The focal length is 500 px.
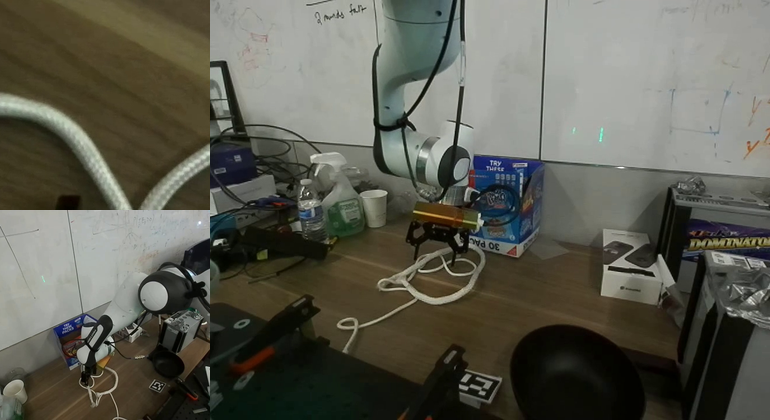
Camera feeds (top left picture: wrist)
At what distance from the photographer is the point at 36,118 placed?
6.18 inches

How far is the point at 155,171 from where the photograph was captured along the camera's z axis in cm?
17.1

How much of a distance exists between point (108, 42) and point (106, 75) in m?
0.010

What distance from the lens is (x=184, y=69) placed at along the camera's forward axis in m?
0.165

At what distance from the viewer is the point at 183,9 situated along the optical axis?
160mm

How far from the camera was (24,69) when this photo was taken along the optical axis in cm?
15.5

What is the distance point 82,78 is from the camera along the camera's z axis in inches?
6.26

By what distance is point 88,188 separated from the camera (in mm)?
168

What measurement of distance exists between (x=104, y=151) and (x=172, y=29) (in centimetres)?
4.5

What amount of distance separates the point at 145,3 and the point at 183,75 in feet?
0.087

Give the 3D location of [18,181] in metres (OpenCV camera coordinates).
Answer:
(-0.028, 0.025, 0.162)

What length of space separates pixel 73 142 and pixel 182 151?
0.127 ft

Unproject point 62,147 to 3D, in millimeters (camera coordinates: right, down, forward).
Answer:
(-14, 14, 163)

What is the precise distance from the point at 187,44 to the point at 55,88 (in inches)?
1.78

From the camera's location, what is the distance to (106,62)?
0.522ft

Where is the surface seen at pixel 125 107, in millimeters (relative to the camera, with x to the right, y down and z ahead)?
(7, 1, 164)

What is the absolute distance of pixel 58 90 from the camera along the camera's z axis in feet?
0.519

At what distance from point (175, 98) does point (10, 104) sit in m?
0.054
